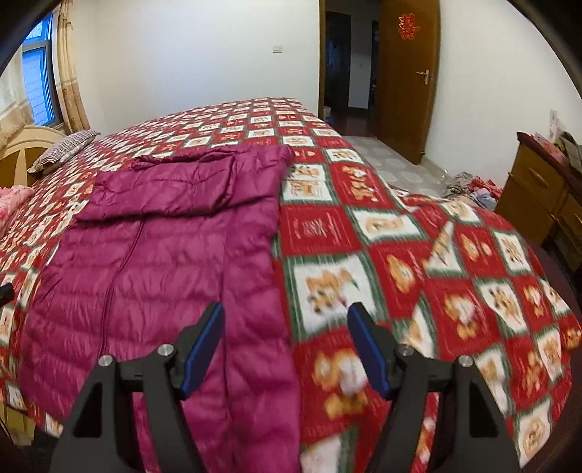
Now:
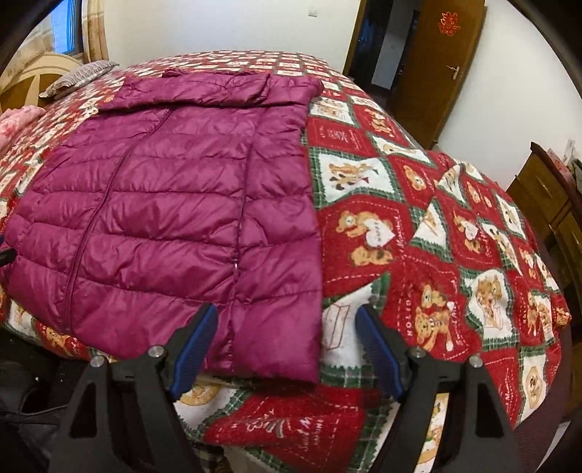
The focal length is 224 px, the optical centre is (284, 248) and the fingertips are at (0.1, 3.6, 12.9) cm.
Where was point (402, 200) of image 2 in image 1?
[385, 317]
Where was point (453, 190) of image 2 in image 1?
[446, 261]
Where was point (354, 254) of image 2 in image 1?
[329, 406]
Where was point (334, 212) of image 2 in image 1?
[311, 351]
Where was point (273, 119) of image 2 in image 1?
[242, 231]
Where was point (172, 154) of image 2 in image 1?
[150, 295]
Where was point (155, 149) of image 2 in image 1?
[133, 288]
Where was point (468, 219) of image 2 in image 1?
[463, 296]
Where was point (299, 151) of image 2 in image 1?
[269, 281]
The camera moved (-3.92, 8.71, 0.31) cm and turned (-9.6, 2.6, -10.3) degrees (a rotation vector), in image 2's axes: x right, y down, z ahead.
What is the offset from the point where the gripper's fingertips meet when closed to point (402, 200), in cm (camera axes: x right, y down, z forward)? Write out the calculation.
Same point in image 1: (385, 317)
Lens distortion: too large to triangulate
Estimated depth ≈ 18.0 cm
Right of the camera ≈ 10.8 cm
Down from the camera ≈ -4.4 cm
Offset = (right, down, depth) - fingertips = (10.8, -4.4, 18.0) - (0.1, 3.6, 12.9) = (10.7, -8.0, 5.1) cm
If I closed now, would that point be between the fingertips? no
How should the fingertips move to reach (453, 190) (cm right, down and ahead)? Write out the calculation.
Same point in image 1: (446, 261)
Lens distortion: too large to triangulate
Estimated depth ≈ 21.9 cm
Right of the camera ≈ 21.7 cm
Down from the camera ≈ -7.4 cm
Offset = (right, down, depth) - fingertips = (21.7, -7.4, 21.9) - (0.1, 3.6, 12.9) = (21.6, -11.0, 9.0) cm
If I closed now, would that point be between the fingertips? no
